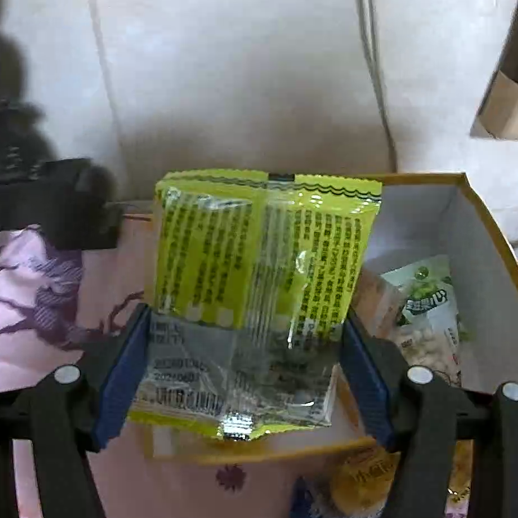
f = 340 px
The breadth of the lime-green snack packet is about 6 centimeters.
